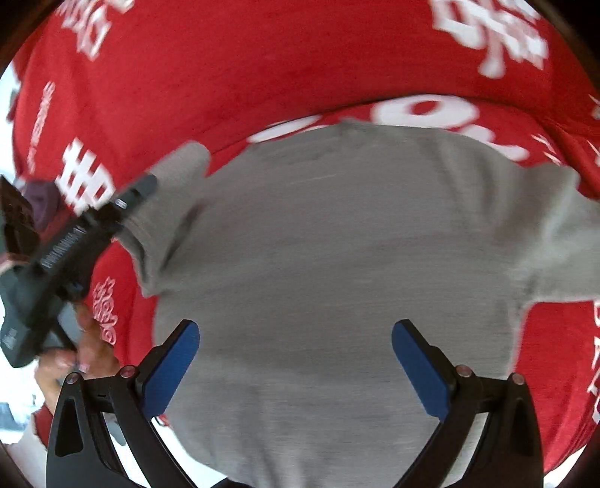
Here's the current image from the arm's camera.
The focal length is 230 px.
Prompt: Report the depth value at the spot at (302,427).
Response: 158 mm

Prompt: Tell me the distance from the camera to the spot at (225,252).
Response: 247 mm

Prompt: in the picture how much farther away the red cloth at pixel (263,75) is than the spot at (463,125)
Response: 32 mm

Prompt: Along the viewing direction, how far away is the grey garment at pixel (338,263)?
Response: 185 mm

